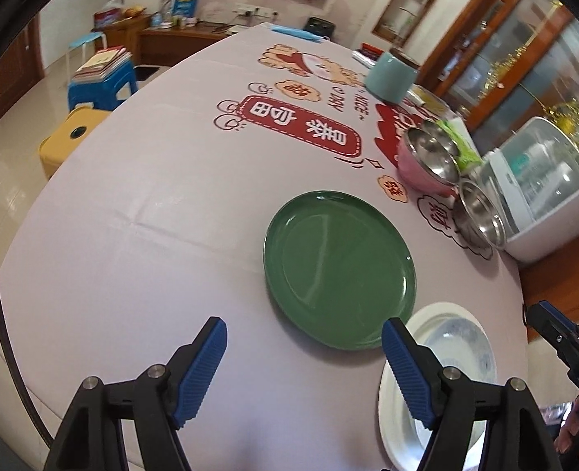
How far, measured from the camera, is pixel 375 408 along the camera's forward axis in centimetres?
19.2

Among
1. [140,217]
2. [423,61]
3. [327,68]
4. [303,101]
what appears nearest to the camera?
[140,217]

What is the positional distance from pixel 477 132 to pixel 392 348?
1028mm

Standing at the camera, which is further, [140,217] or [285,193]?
[285,193]

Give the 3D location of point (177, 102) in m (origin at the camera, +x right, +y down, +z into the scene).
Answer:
(-0.175, -0.209, 0.325)

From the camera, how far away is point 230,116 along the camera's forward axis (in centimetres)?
33.7

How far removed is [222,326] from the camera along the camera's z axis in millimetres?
110

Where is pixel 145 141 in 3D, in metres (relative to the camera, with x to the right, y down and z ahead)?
(-0.187, -0.124, 0.272)

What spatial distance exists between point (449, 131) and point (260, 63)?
1.472ft

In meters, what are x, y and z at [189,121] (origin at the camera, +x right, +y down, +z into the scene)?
(-0.141, -0.162, 0.309)

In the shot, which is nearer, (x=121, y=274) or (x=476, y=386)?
(x=476, y=386)

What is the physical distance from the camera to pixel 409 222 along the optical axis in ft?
1.095

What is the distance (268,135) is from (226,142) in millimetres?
63

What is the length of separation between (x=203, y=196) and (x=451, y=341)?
1.103 ft

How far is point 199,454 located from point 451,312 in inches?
12.21

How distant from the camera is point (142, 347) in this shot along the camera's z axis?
0.168 m

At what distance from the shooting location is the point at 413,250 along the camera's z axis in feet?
1.013

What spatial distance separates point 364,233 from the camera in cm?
28.3

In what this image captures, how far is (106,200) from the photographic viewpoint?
0.220 metres

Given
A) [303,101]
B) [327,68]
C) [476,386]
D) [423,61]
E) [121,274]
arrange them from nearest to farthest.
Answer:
[476,386] < [121,274] < [303,101] < [327,68] < [423,61]

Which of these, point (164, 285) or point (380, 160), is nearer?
point (164, 285)

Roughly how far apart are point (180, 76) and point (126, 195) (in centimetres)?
28.6

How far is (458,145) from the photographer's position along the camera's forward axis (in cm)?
44.1
